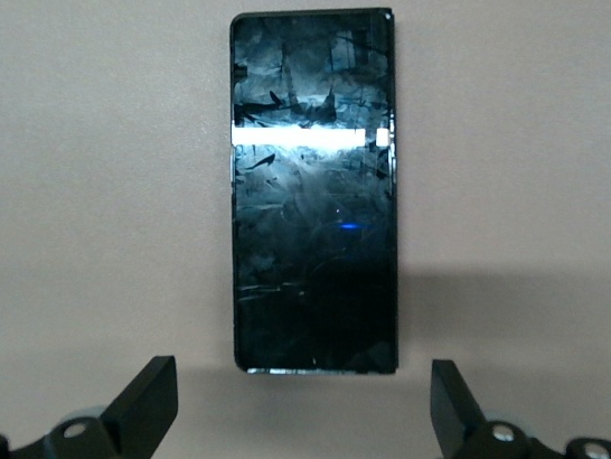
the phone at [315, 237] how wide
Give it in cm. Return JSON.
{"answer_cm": 6.9}
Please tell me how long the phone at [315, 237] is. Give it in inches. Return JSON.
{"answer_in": 6.0}
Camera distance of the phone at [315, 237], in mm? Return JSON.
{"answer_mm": 183}
